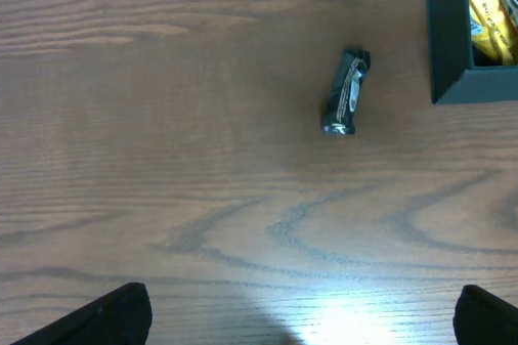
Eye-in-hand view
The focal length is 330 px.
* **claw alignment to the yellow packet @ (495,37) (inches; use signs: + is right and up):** (6, 2)
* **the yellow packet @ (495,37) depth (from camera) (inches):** 11
